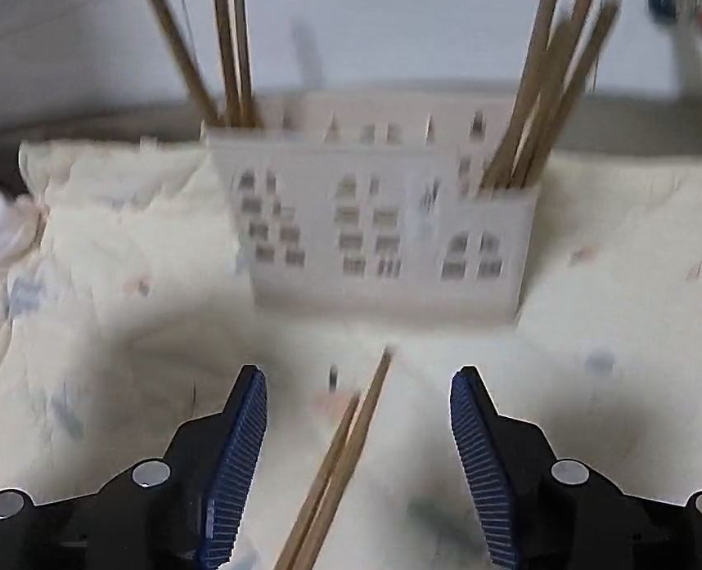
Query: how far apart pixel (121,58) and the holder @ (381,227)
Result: Roughly 30.4 centimetres.
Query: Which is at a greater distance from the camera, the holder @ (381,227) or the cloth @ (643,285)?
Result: The cloth.
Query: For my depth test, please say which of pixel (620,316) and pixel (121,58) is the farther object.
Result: Pixel (121,58).
